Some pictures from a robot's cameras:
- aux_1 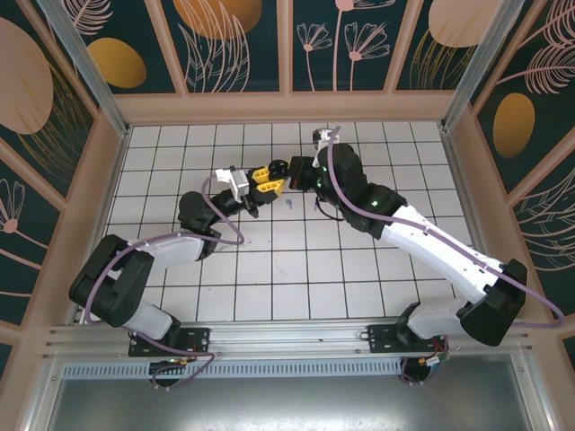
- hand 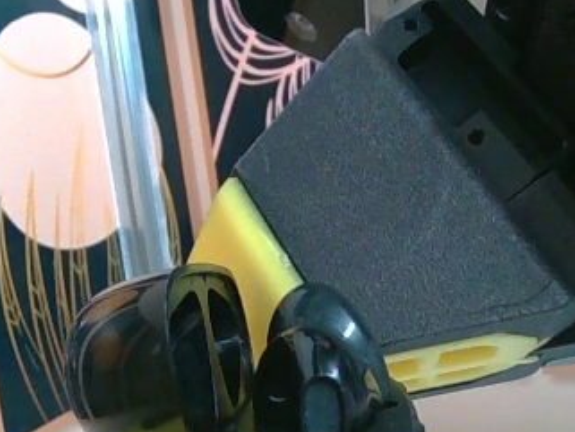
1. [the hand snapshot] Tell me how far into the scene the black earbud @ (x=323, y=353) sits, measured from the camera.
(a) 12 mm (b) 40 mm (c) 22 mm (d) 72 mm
d
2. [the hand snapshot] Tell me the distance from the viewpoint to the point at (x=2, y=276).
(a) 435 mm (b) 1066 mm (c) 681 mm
c
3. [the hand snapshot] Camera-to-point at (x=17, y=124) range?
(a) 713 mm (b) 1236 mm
a
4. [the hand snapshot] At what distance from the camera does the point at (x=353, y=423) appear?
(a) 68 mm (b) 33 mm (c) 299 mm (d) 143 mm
a
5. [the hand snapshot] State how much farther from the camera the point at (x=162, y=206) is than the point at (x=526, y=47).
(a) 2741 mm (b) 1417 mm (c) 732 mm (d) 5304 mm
c
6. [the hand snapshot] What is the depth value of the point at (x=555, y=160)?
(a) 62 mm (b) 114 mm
b
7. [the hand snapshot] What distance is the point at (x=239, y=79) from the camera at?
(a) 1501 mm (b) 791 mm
b
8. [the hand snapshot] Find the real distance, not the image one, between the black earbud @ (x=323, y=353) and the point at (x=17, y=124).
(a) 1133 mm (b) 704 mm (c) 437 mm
b
